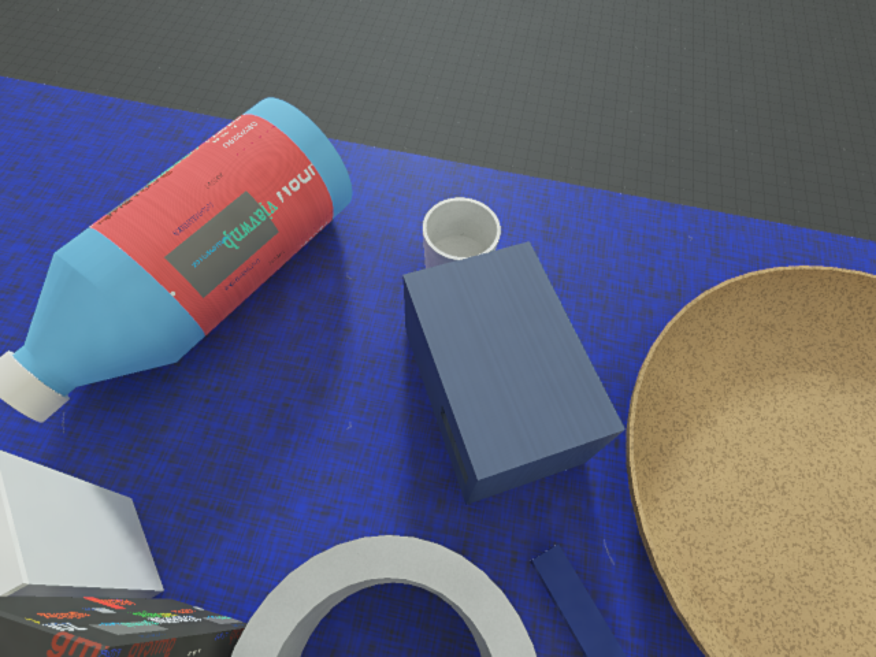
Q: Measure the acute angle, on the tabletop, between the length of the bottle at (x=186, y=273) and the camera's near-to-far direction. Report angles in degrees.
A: 33
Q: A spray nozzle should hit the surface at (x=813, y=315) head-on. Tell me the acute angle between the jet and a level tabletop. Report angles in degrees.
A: 57
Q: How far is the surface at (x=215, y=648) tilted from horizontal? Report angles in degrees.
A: 90
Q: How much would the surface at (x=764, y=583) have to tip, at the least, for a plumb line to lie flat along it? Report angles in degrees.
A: 90
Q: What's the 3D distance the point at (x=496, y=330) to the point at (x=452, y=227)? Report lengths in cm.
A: 9.9
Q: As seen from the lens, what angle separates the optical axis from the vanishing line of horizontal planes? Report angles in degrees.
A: 63
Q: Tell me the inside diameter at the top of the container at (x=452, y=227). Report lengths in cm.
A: 3.7
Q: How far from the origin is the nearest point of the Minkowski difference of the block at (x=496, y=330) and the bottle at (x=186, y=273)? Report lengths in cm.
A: 6.4
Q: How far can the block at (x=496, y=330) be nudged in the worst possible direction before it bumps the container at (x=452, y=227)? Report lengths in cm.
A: 1.2
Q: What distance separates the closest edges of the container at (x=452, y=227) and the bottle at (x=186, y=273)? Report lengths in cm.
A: 4.3
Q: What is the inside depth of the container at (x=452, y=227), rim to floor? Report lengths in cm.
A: 2.9
